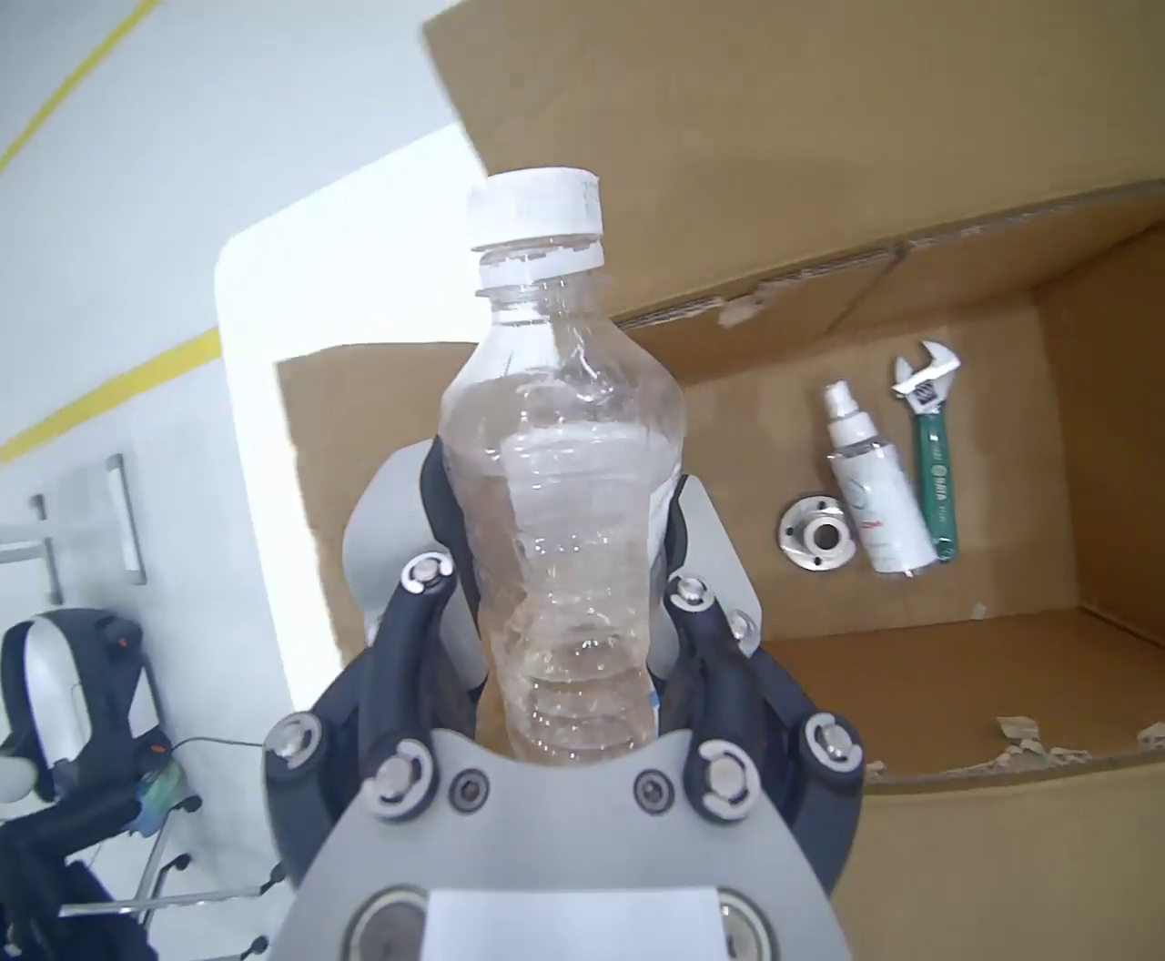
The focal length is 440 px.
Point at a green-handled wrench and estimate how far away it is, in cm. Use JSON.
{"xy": [931, 454], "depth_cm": 29.0}
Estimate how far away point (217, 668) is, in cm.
140.6
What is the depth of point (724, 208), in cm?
16.9
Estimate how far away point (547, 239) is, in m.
0.092
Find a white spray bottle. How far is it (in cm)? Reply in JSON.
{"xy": [875, 492], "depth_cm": 28.5}
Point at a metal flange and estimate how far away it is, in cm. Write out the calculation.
Pixel: (815, 541)
Endpoints: (800, 497), (827, 571)
Size in pixels = √((827 - 800)² + (571 - 497)²) = 79 px
True size ≈ 5.6 cm
Depth = focal length × true size / size in pixels = 440 × 5.6 / 79 = 31.2 cm
